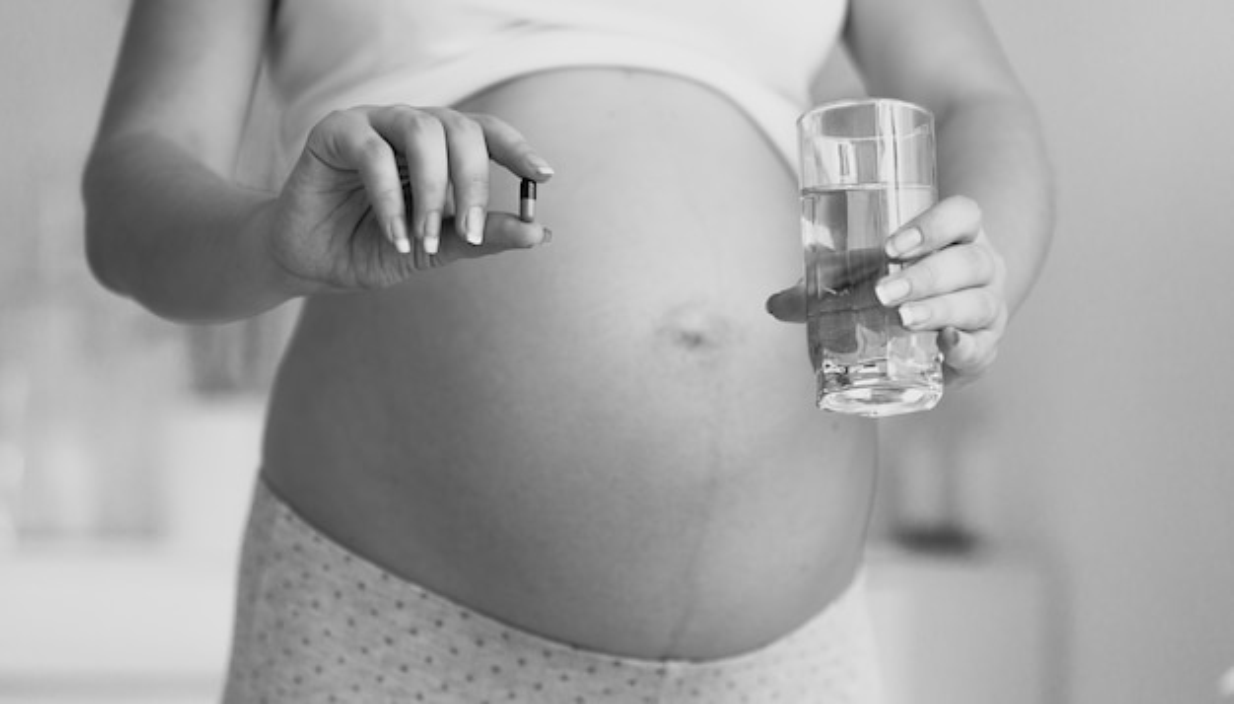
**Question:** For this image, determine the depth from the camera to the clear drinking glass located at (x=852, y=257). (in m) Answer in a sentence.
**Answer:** The camera is separated from the clear drinking glass located at (x=852, y=257) by 1.101 m.

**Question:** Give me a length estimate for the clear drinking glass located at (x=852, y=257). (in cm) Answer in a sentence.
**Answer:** Taking its longest dimension, the clear drinking glass located at (x=852, y=257) measures about 14.0 cm.

